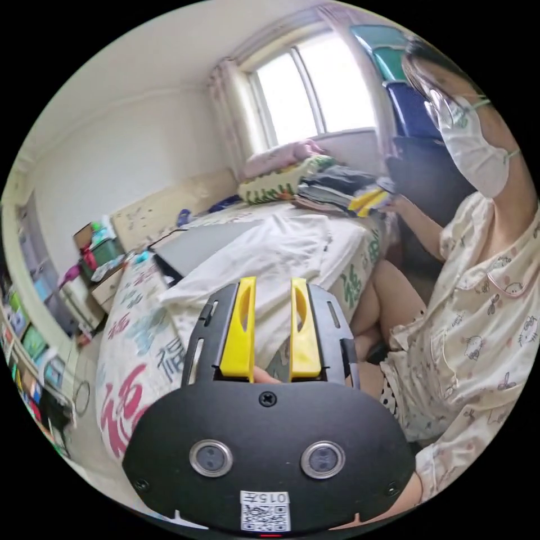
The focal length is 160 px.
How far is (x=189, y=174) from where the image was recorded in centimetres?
345.0

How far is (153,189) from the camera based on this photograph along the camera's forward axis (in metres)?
2.98

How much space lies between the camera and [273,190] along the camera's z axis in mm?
2324

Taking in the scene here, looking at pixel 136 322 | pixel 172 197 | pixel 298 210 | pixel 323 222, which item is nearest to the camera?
pixel 136 322

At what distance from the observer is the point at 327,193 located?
4.147 ft

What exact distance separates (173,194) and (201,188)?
0.80 meters

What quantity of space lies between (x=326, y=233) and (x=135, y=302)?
141.9cm

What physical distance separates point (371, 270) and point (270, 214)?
1.21 meters

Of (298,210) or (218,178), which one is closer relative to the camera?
(298,210)

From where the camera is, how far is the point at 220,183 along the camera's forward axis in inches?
160.85

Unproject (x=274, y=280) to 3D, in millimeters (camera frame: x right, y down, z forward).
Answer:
(7, 25, 662)

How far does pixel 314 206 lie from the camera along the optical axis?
141.3cm

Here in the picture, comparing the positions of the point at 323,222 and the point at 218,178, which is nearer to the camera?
the point at 323,222

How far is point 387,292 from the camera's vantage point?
982 mm

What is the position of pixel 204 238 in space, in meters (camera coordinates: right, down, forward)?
(-0.741, -0.391, 1.582)

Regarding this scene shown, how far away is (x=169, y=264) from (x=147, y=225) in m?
3.01

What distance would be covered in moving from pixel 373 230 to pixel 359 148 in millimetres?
2115

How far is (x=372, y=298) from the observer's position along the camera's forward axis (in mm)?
1060

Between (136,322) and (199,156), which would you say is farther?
(199,156)

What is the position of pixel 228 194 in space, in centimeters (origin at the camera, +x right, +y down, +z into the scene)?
(-135.2, -243.4, 432.3)

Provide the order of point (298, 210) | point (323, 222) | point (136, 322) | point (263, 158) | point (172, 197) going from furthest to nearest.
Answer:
1. point (172, 197)
2. point (263, 158)
3. point (298, 210)
4. point (323, 222)
5. point (136, 322)

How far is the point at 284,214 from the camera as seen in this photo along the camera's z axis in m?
1.58

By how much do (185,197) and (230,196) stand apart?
129.6 centimetres
